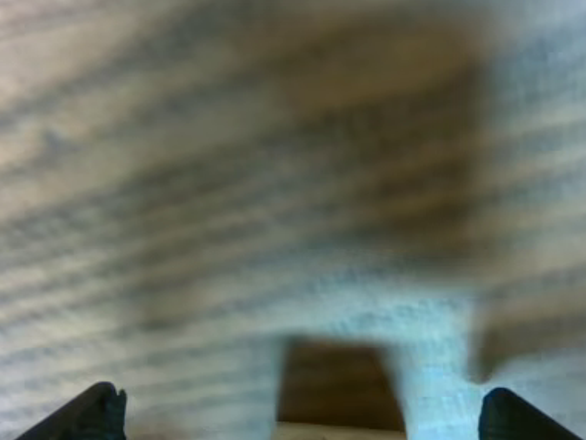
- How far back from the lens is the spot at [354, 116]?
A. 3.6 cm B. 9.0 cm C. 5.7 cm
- B
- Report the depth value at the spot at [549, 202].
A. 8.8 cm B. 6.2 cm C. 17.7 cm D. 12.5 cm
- A
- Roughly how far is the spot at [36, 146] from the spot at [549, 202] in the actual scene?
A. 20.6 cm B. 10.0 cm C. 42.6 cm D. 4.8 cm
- B
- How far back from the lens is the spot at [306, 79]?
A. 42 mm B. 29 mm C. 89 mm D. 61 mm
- C
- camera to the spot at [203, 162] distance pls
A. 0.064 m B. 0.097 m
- B
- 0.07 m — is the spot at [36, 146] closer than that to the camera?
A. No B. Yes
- A
